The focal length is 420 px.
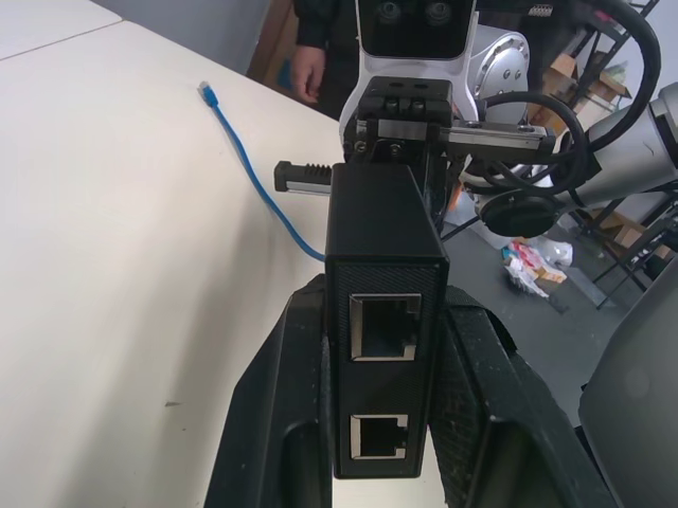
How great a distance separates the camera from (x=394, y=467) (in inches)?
3.40

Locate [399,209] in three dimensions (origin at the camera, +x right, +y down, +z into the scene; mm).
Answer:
(13, -10, 87)

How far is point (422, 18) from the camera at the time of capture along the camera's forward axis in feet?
0.512

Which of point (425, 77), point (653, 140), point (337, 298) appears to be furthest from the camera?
point (653, 140)

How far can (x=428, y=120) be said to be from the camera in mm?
160

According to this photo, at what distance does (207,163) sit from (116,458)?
0.282m

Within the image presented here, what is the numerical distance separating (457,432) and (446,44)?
0.147 metres

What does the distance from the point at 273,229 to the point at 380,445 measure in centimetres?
29.2

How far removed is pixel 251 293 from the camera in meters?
0.294

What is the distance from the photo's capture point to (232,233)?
0.335m

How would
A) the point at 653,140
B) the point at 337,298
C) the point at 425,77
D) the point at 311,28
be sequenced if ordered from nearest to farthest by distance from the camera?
the point at 337,298, the point at 425,77, the point at 653,140, the point at 311,28

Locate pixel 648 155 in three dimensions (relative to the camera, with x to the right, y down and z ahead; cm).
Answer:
(19.7, -6.4, 26.3)

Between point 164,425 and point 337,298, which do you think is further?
point 164,425

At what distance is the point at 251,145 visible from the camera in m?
0.462

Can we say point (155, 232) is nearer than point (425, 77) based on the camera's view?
No

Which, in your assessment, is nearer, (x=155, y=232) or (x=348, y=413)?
(x=348, y=413)

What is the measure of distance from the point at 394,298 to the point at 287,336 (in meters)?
0.019

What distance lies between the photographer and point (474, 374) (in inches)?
2.43

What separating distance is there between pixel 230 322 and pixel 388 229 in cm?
21.1

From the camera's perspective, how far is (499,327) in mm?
76

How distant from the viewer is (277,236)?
0.355 metres

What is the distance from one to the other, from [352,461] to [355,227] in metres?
0.048

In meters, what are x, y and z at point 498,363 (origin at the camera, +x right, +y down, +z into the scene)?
(0.024, 0.017, 0.064)
